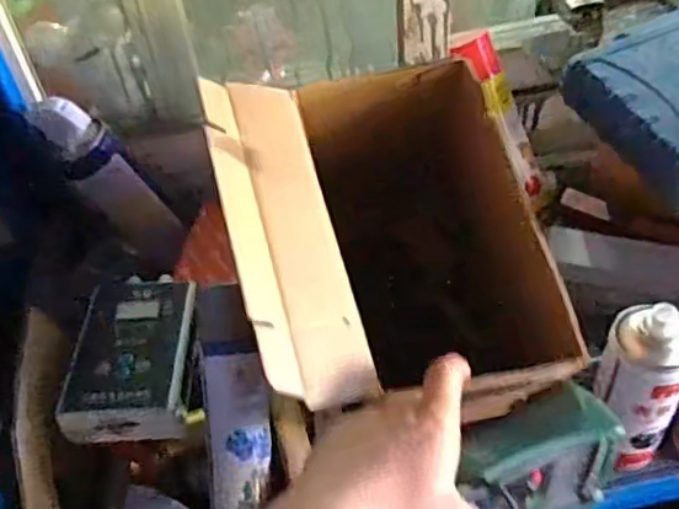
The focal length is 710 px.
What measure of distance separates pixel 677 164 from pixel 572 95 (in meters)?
0.135

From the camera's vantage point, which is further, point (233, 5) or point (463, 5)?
point (463, 5)

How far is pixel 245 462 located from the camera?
21.96 inches

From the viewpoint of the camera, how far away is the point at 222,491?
1.836 feet

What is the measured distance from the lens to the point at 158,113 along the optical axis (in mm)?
748

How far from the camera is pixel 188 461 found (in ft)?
1.850

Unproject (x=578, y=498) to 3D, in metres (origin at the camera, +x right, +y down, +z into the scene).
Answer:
(0.170, 0.174, 0.503)

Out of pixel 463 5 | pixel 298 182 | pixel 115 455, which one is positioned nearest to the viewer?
pixel 298 182

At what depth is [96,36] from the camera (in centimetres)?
67.9

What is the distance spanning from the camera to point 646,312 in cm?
53.9

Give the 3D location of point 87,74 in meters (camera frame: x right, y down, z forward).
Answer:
(-0.249, -0.179, 0.700)

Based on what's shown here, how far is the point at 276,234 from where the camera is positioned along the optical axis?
0.467 metres

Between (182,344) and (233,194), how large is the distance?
19.0 cm

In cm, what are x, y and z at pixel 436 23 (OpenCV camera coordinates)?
(9.8, -23.4, 71.8)

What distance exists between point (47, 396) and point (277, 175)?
27.1 centimetres

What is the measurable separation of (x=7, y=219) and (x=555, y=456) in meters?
0.571

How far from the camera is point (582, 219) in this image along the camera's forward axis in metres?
0.768

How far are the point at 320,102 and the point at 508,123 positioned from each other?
0.307 metres

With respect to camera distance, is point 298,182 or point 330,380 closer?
point 330,380

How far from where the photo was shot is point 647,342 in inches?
21.04

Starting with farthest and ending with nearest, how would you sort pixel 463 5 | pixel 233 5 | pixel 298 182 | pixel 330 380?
pixel 463 5 > pixel 233 5 > pixel 298 182 > pixel 330 380

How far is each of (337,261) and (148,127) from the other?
39.2 centimetres
